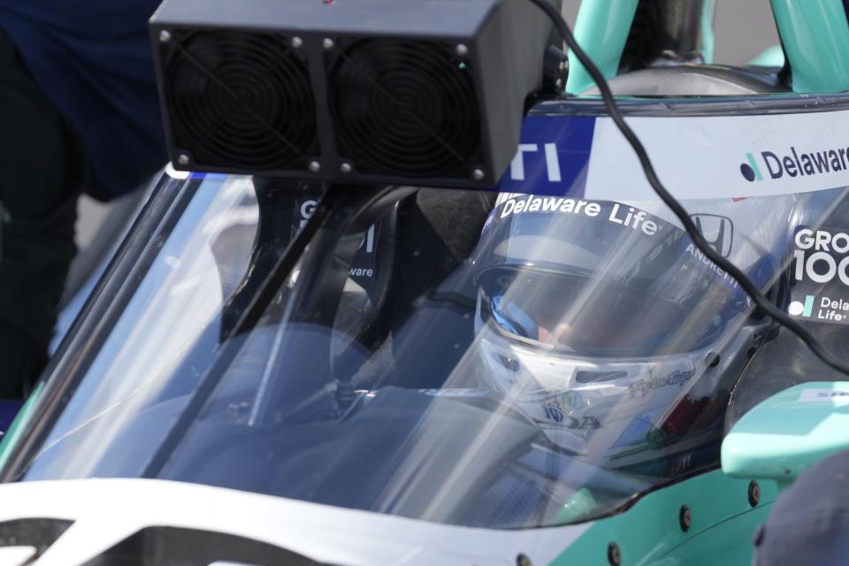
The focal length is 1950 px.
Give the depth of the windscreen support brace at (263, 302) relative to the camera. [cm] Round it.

It's 169 centimeters away.

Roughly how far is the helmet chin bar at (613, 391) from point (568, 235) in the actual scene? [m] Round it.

0.15 meters or so.

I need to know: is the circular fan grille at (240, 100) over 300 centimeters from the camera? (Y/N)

N

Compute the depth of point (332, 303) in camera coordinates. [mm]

Roughly 1702 millimeters from the viewpoint.

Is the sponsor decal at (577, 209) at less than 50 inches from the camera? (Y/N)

N

